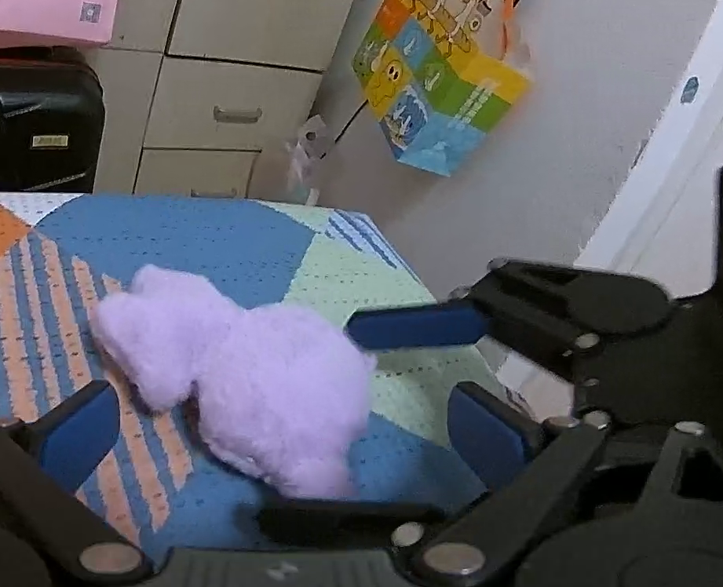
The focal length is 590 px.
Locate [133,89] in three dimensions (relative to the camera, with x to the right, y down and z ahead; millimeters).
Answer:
(-380, -344, 893)

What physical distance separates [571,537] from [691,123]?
731 mm

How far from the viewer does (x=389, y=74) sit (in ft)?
2.696

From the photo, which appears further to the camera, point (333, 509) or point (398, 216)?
point (398, 216)

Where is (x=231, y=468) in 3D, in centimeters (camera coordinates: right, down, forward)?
(-4.4, 6.2, 19.4)

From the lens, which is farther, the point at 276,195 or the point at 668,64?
the point at 276,195

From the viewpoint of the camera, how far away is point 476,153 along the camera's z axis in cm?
83.2

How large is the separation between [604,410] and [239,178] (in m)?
1.089

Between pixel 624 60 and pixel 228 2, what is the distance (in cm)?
63.9

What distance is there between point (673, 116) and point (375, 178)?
0.548 metres

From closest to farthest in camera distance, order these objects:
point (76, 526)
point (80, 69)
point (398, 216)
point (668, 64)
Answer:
point (76, 526), point (668, 64), point (80, 69), point (398, 216)

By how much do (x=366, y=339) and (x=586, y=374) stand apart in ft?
0.300

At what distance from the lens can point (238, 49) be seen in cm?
96.0

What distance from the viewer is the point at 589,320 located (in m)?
0.197

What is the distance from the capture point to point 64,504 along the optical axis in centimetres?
6.9

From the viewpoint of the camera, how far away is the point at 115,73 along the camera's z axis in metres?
0.850

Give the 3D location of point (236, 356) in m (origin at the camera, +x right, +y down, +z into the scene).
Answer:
(-0.040, 0.021, 0.189)

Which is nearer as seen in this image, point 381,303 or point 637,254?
point 381,303

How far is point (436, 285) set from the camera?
924 millimetres

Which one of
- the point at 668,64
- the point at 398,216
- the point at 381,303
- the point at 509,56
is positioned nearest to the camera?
the point at 381,303

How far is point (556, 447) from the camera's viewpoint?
0.095 metres

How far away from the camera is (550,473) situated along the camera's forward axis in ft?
0.283

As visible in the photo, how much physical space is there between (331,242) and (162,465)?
0.190 metres
